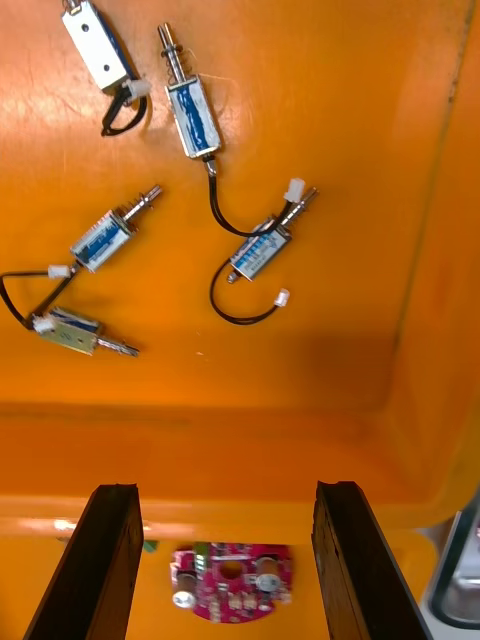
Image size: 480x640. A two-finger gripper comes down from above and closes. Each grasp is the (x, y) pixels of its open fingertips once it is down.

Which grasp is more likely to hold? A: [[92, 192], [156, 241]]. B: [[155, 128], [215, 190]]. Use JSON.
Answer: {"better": "A", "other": "misses"}

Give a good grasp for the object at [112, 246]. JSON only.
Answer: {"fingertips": [[93, 193], [150, 251]]}

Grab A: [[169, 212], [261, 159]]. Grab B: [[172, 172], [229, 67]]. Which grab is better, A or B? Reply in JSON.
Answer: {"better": "B", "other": "blocked"}

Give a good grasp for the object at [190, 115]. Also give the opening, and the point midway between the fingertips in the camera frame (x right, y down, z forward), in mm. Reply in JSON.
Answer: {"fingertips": [[160, 217], [272, 112]], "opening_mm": 70, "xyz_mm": [-8, -66, 182]}

